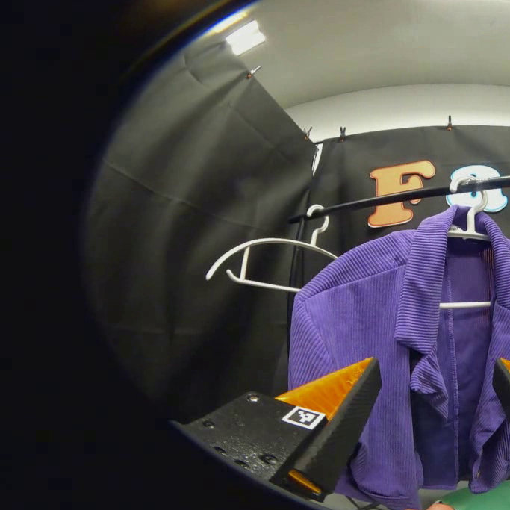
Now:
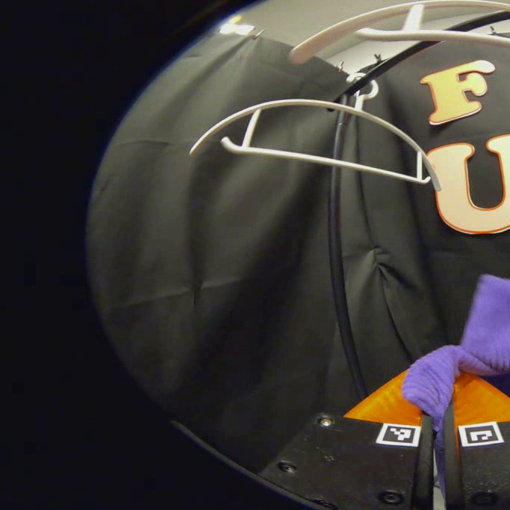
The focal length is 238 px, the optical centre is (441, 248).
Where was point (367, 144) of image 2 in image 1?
[313, 226]
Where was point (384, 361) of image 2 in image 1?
hidden
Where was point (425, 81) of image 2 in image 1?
[374, 175]
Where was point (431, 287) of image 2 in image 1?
hidden
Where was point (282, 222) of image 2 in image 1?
[237, 290]
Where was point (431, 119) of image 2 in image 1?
[370, 221]
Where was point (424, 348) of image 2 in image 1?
hidden
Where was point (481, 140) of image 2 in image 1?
hidden
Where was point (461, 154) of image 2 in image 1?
hidden
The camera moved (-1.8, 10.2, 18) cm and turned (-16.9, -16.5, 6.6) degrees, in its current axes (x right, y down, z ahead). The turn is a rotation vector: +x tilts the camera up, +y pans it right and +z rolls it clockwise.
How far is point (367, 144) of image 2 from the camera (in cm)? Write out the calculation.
Same point in image 1: (313, 226)
Lens distortion: too large to triangulate
Depth ≈ 78.8 cm
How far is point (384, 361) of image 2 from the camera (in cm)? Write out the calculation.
Same point in image 1: hidden, so can't triangulate
Depth ≈ 72.8 cm
